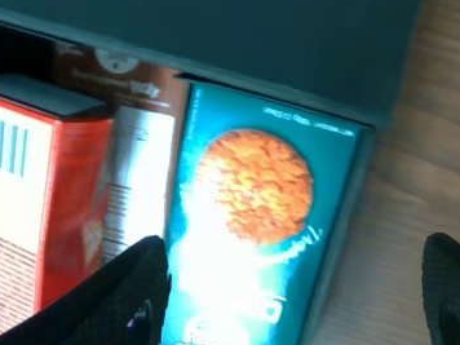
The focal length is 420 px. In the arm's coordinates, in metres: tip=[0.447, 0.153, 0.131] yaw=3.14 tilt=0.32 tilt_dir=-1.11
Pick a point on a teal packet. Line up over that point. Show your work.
Teal packet: pixel (265, 159)
Going straight down, the gripper lands at: (321, 162)
Error right in the picture ~ -0.025 m
Error up in the picture ~ 0.001 m
Picture right, in the arm's axes = (cos(yaw), sin(yaw)) = (cos(3.14), sin(3.14)) = (-1.000, 0.002)
Picture up, in the arm's axes = (-sin(yaw), cos(yaw)) = (-0.002, -1.000)
Move = error right * picture right + error up * picture up = -0.025 * (-1.000, 0.002) + 0.001 * (-0.002, -1.000) = (0.025, -0.001) m
Target = tip + move = (0.447, 0.153) + (0.025, -0.001) = (0.472, 0.152) m
Distance to move = sqrt(0.025**2 + (-0.001)**2) = 0.025 m
Lined up before the move (within 0.02 m)? 0.025 >= 0.02, so no
